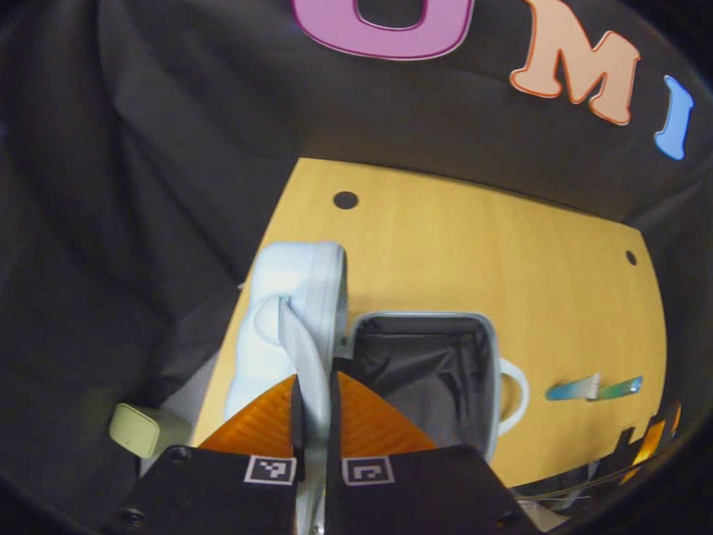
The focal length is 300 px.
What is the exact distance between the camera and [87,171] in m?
0.37

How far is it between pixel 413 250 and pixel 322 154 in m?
0.34

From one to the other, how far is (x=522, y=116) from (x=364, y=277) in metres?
0.48

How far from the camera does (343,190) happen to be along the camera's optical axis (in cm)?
61.8

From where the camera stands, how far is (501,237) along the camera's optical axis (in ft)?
1.87

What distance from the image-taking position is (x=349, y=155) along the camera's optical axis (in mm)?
640

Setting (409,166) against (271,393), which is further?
(409,166)

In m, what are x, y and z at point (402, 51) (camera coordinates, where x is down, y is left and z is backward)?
(-0.404, -0.091, -0.356)

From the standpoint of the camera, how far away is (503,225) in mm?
589

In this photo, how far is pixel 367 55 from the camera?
37.2cm

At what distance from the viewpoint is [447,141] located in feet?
1.77

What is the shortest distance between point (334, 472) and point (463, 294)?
0.48 meters

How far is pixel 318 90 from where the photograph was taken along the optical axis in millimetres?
465

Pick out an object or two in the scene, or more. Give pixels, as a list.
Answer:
- suitcase lid (293, 309)

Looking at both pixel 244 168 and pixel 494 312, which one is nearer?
pixel 494 312

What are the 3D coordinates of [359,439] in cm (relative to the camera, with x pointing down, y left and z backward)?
(6.6, -0.3, -8.3)

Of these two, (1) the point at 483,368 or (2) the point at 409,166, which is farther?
(2) the point at 409,166

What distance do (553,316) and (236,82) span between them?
2.701 ft
